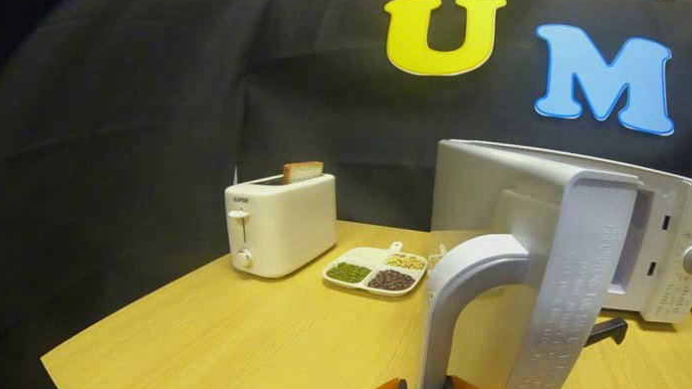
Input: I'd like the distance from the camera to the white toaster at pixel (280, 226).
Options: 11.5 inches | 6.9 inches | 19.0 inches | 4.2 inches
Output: 19.0 inches
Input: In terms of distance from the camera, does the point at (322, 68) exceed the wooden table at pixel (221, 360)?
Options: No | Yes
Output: Yes
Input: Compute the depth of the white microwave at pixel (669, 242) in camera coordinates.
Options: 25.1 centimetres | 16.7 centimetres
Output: 25.1 centimetres
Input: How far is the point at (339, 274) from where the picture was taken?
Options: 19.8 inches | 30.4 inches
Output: 19.8 inches
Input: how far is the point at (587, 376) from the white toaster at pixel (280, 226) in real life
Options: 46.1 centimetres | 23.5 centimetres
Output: 46.1 centimetres
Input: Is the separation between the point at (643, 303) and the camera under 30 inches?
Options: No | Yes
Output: Yes
